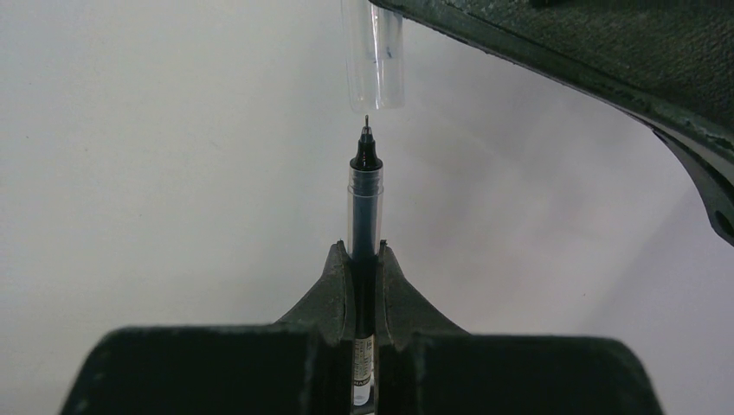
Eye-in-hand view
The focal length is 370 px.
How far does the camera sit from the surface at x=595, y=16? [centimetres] 6.8 centimetres
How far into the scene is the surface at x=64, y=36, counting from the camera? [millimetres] 124 millimetres
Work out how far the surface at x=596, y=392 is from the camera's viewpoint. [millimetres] 31 millimetres
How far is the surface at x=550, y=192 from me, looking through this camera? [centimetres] 33.0 centimetres
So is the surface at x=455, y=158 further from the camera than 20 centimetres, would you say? yes
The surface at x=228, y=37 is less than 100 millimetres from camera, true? no
